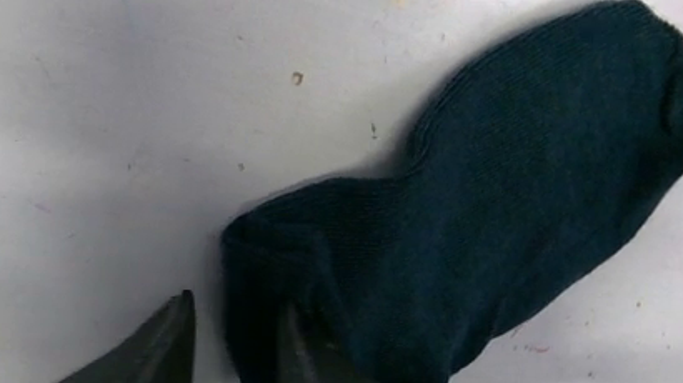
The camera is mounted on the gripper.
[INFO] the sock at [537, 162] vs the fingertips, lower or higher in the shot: higher
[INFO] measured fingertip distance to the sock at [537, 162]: 93 mm
